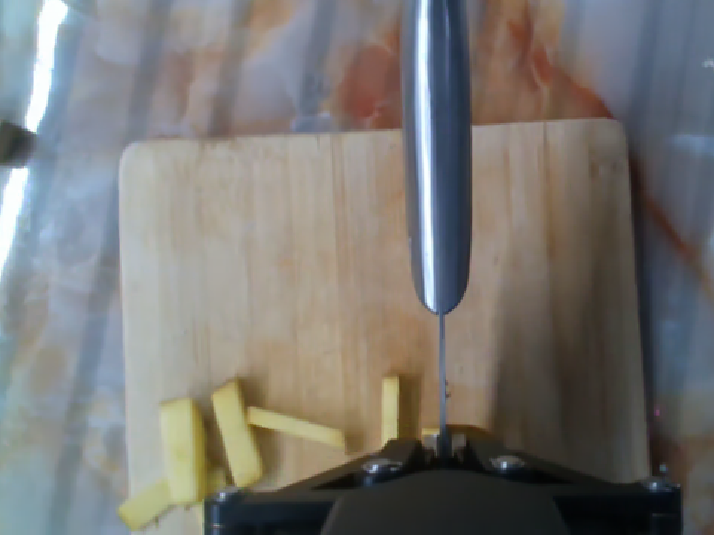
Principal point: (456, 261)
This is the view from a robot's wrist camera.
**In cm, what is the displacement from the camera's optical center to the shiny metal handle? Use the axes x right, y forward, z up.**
[-0.4, 15.0, 3.3]

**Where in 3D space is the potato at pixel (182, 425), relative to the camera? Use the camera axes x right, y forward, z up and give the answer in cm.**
[-12.2, 30.0, -7.3]

